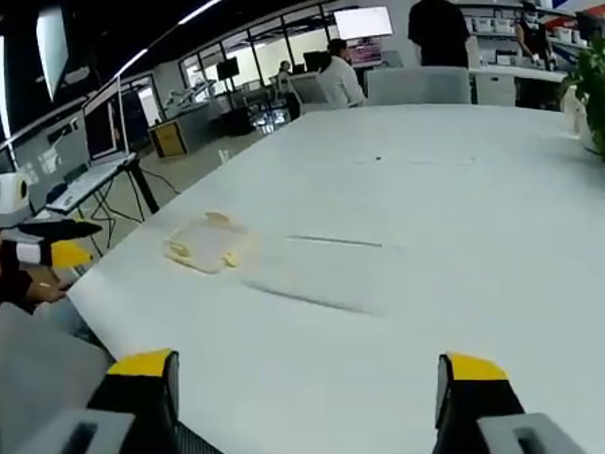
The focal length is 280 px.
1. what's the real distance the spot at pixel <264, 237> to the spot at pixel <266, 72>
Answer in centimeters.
559 cm
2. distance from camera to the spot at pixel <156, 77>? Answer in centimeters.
491 cm
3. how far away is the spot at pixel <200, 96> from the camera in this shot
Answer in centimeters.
475 cm
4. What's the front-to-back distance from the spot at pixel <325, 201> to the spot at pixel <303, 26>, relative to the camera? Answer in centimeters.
390 cm
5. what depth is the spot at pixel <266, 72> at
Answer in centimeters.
504 cm
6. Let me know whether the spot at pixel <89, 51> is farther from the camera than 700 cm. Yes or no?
no
